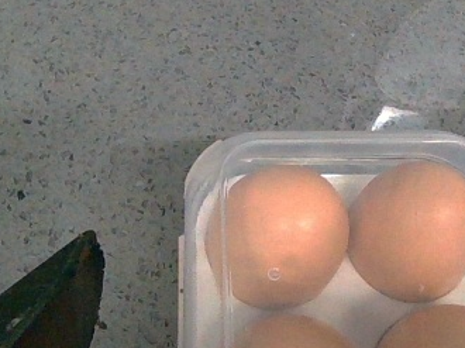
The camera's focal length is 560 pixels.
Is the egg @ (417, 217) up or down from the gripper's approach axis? down
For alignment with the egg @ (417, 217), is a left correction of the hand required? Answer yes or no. no
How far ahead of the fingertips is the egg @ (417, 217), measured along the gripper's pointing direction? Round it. roughly 5 cm
